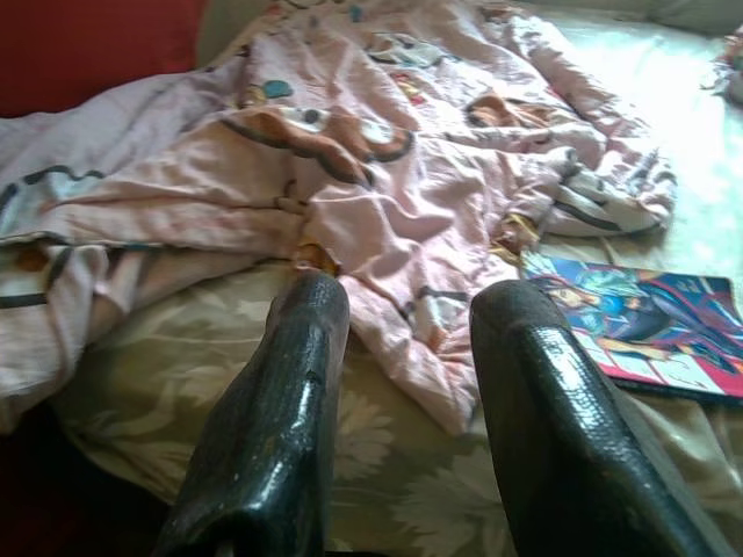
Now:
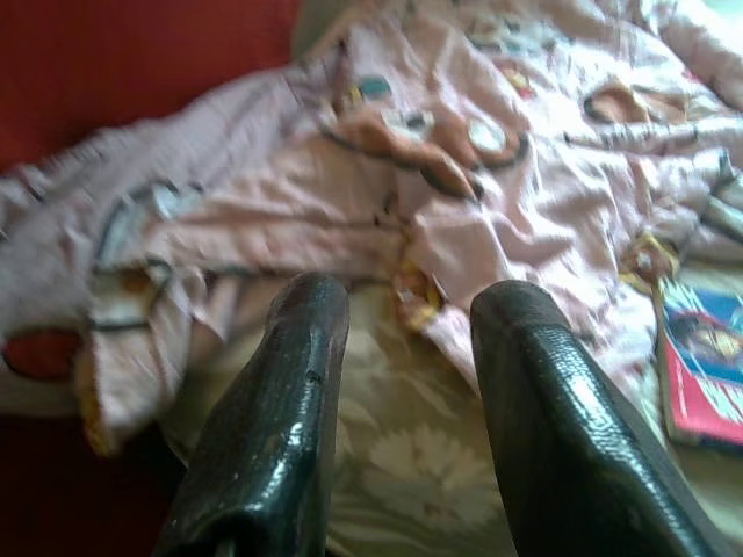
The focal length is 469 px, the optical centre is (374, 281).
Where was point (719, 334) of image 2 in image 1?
[567, 292]
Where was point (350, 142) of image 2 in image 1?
[250, 133]
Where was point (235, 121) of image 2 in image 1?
[137, 116]
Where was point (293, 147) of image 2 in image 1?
[196, 138]
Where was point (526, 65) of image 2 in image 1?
[417, 78]
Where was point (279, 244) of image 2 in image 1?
[183, 223]
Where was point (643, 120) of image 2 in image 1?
[513, 125]
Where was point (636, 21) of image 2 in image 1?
[510, 46]
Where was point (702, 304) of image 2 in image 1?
[555, 269]
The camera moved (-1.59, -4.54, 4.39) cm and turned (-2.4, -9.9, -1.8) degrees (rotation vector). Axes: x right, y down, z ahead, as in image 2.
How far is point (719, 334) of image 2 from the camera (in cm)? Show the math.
Same point in image 1: (567, 292)
Lens distortion: small
Without the rotation = (567, 292) rotated by (2.4, 9.9, 1.8) degrees = (670, 280)
Disparity in y = 280 − 334 = -54 px
Pixels from centre = 280 − 281 = -1 px
Depth = (focal length × move down − pixels from centre × move ahead) / disparity = (469 × (-4.54) − (-1) × 4.39) / (-54) = (-2129.26 − (-4.39)) / (-54) = -2124.87 / (-54) = 39.3 cm
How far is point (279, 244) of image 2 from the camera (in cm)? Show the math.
Same point in image 1: (183, 223)
Lens distortion: small
Without the rotation = (183, 223) rotated by (2.4, 9.9, 1.8) degrees = (273, 202)
Disparity in y = 202 − 244 = -42 px
Pixels from centre = 202 − 281 = -79 px
Depth = (focal length × move down − pixels from centre × move ahead) / disparity = (469 × (-4.54) − (-79) × 4.39) / (-42) = (-2129.26 − (-346.81)) / (-42) = -1782.45 / (-42) = 42.4 cm
